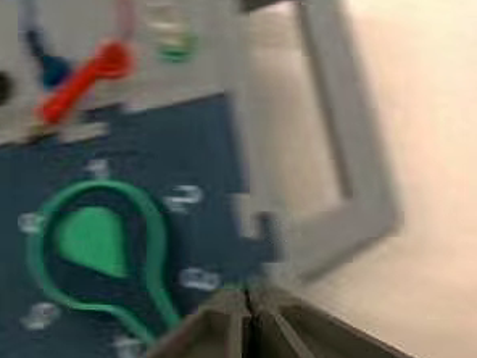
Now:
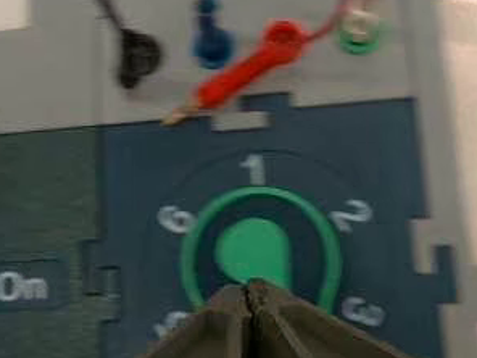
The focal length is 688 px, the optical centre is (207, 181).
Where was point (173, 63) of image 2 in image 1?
[22, 92]
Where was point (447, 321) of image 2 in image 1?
[271, 277]
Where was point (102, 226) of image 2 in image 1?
out of view
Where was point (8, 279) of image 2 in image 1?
out of view
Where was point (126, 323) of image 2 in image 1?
out of view
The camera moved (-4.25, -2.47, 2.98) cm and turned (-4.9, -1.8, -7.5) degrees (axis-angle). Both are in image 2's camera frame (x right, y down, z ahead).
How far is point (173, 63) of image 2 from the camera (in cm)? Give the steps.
Match in image 1: (22, 92)
Lens distortion: small
Corrected for the turn = (22, 92) rotated by (4.9, 1.8, 7.5) degrees = (59, 10)
Disparity in x = 59 - 173 = -114 px
Pixels from centre = 59 - 207 = -148 px
Depth = (focal length * move right - pixels from centre * move ahead) / disparity = (688 * (-4.25) - (-148) * 2.98) / (-114) = (-2924 - (-441.04)) / (-114) = -2482.96 / (-114) = 21.8 cm
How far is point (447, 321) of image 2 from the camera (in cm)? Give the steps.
Match in image 1: (271, 277)
Lens distortion: small
Corrected for the turn = (271, 277) rotated by (4.9, 1.8, 7.5) degrees = (283, 227)
Disparity in x = 283 - 447 = -164 px
Pixels from centre = 283 - 207 = 76 px
Depth = (focal length * move right - pixels from centre * move ahead) / disparity = (688 * (-4.25) - 76 * 2.98) / (-164) = (-2924 - 226.48) / (-164) = -3150.48 / (-164) = 19.2 cm
